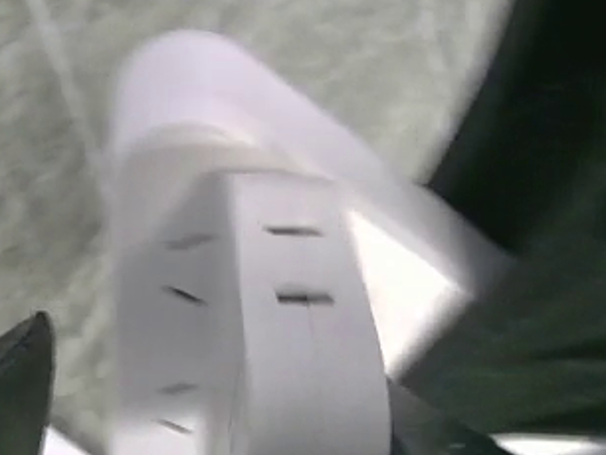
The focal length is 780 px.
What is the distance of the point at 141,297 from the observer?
0.127 metres

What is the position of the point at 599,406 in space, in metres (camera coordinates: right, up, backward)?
(0.058, -0.035, -0.159)

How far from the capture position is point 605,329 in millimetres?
146

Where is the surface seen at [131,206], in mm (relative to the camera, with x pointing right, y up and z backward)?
(-27, 3, -120)

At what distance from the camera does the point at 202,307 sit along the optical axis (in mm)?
129

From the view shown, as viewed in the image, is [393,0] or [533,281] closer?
[533,281]

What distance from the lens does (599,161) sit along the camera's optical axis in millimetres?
129

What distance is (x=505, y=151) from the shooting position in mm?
168

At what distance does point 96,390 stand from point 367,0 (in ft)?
0.837

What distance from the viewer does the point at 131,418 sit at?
147mm

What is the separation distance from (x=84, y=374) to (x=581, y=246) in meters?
0.247

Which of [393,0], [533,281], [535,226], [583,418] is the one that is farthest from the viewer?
[393,0]

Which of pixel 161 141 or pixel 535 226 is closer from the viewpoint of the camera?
pixel 161 141

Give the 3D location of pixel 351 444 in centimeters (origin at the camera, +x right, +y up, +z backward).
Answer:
(0.6, -2.7, -9.5)

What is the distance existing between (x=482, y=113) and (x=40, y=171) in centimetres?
20.8

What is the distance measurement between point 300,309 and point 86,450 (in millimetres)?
257

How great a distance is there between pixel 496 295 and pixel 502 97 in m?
0.041

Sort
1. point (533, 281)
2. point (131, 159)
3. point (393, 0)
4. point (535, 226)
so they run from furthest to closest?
point (393, 0)
point (535, 226)
point (533, 281)
point (131, 159)

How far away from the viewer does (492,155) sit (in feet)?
0.552

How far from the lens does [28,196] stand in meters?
0.310

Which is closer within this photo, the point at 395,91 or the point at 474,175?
the point at 474,175

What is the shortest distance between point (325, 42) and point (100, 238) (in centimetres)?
16.6

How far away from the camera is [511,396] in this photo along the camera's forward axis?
0.514 feet
